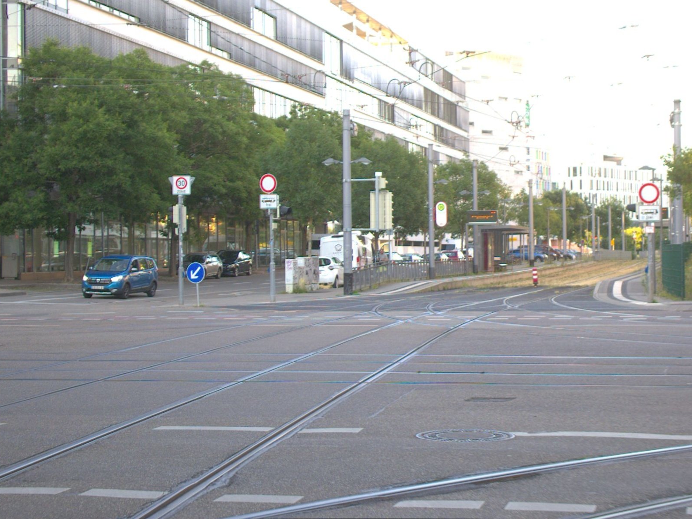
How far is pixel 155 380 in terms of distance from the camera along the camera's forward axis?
18.5 metres

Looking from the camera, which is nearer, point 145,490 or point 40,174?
point 145,490

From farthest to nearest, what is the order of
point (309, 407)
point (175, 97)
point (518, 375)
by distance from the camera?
point (175, 97) > point (518, 375) > point (309, 407)

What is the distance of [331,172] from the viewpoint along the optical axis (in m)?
63.2

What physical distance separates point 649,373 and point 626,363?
71.0 inches

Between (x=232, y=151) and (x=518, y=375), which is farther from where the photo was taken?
(x=232, y=151)

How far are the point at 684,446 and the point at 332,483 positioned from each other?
3.42 metres

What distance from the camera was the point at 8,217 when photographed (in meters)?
60.7

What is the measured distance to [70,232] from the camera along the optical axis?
221 ft

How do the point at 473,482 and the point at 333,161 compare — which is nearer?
the point at 473,482

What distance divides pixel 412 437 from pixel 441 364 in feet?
29.5

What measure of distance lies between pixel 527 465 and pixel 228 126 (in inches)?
2561

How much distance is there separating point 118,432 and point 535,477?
4431mm

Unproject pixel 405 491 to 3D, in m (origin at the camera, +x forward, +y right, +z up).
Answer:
(9.80, 0.40, -1.52)

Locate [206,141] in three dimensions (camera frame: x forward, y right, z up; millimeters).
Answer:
(76499, -7219, 6067)

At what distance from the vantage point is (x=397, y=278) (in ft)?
199

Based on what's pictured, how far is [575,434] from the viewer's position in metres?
12.8

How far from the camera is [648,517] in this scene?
8.81 m

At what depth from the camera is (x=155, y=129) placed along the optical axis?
6373cm

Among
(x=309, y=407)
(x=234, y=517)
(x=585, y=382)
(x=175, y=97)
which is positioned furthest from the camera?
(x=175, y=97)

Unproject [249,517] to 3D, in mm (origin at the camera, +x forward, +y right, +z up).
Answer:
(8873, -576, -1533)

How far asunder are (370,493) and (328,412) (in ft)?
16.8

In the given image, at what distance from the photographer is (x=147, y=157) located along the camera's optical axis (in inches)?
2647
